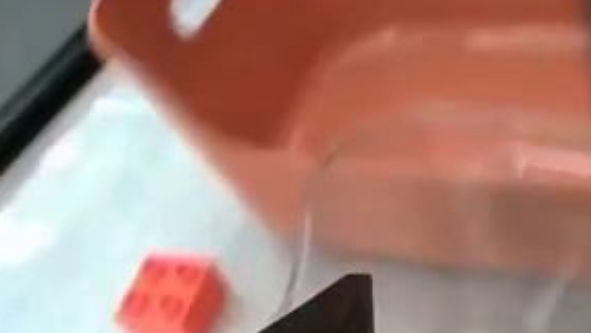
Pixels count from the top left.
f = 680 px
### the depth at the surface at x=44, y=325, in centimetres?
32.7 centimetres

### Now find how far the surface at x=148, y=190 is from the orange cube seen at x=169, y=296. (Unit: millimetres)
93 millimetres

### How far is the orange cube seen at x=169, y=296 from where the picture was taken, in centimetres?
28.7 centimetres

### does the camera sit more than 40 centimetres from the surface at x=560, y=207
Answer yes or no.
No

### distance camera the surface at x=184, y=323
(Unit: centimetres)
28.0 centimetres

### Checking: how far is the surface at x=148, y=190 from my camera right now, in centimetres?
36.8 centimetres

